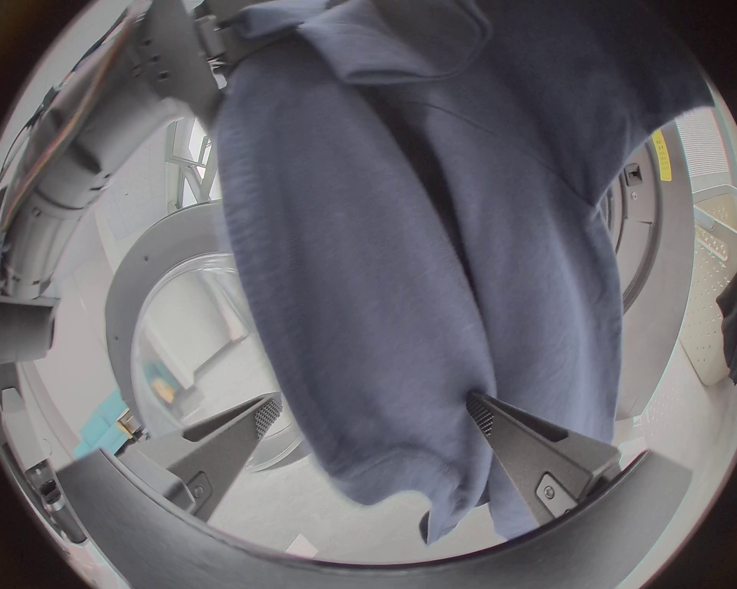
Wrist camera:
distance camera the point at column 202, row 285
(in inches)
~8.4 inches.
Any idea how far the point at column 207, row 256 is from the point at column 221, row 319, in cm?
~8.8 centimeters.
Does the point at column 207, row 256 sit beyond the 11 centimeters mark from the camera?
Yes.
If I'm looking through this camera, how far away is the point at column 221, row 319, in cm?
~22.4 centimeters.
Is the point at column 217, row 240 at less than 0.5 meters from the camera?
Yes.
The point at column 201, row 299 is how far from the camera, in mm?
~213 millimeters.
